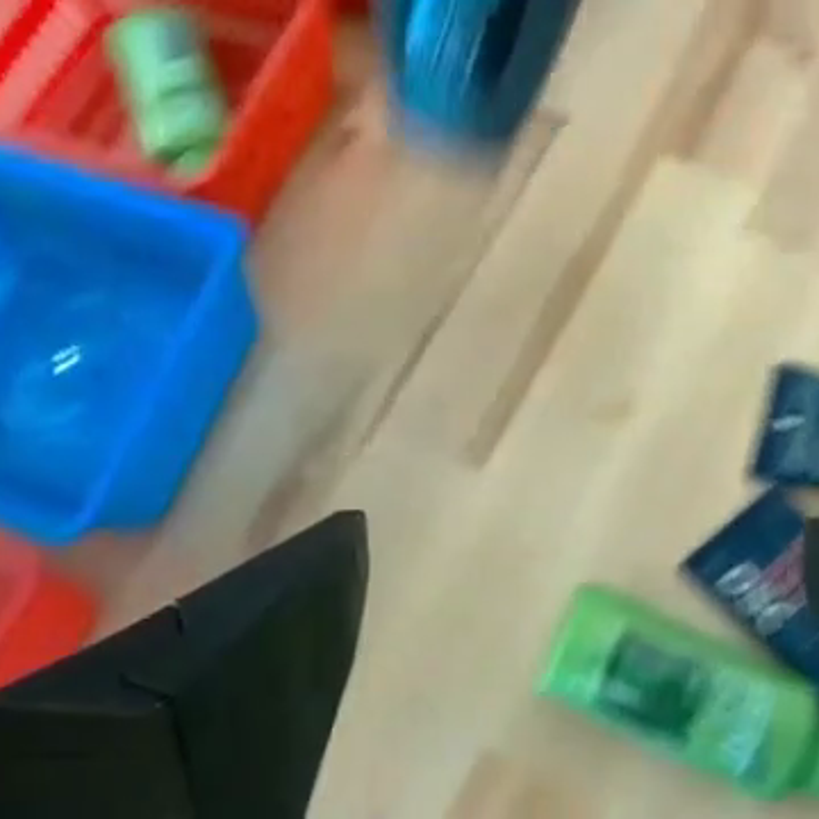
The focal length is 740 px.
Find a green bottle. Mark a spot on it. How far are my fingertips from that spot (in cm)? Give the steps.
Where the fingertips would meet: at (588, 545), depth: about 11.0 cm
Green bottle: at (667, 683), depth: about 22.1 cm
Forward = object depth - fingertip depth = 22.1 - 11.0 = 11.1 cm
Right of the fingertips: about 3.4 cm
Down from the fingertips: about 6.1 cm
Straight-line distance = sqrt(forward^2 + right^2 + down^2) = sqrt(11.1^2 + 3.4^2 + 6.1^2) = 13.1 cm
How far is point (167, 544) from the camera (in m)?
0.270
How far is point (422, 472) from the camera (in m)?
0.272
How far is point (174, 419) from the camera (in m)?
0.245
